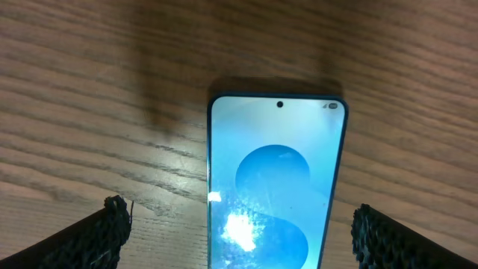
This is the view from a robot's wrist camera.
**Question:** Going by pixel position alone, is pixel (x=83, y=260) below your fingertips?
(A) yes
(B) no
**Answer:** (A) yes

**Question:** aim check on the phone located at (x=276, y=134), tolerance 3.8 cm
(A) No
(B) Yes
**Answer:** (B) Yes

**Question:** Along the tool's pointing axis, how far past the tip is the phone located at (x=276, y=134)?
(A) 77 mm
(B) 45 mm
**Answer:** (B) 45 mm

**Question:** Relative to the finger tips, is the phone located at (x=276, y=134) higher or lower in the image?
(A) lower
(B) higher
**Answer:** (B) higher

